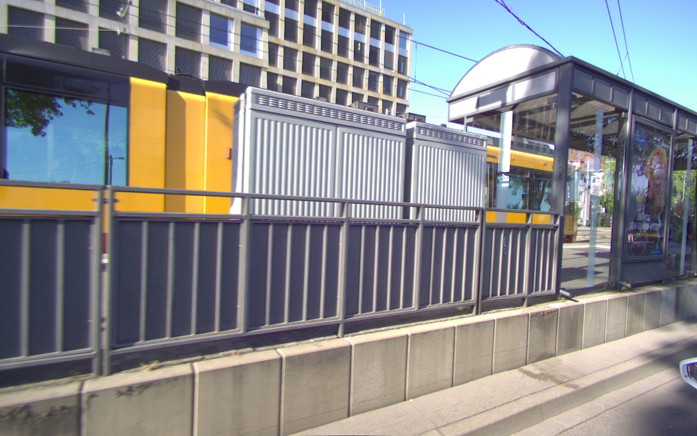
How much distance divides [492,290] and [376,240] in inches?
56.6

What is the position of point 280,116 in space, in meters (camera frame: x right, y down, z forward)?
(-0.51, -0.72, 2.58)

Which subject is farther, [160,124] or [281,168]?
[160,124]

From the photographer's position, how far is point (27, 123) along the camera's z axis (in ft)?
22.8

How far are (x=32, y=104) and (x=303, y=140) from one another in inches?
298

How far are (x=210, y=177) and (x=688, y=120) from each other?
805 centimetres

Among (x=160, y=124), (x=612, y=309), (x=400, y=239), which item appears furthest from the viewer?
(x=160, y=124)

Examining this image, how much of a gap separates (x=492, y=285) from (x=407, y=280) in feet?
3.45

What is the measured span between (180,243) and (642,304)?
225 inches

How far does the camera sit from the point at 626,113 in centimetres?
470

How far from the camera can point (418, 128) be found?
325 cm

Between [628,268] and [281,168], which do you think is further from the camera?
[628,268]

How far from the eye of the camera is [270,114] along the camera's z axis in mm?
2547

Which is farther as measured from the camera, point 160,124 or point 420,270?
point 160,124

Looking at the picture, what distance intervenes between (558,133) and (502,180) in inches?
33.0

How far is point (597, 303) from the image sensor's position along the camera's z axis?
13.7ft

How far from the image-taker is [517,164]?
11.0 meters

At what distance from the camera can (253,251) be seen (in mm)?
2249

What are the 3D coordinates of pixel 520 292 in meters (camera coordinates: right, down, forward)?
(1.72, 0.70, 3.65)

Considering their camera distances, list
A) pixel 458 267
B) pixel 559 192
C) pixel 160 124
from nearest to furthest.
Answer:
pixel 458 267 < pixel 559 192 < pixel 160 124

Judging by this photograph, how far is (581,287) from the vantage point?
447 cm

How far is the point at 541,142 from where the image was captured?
681cm

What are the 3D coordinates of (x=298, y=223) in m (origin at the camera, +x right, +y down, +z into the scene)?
(-0.36, 0.02, 2.42)
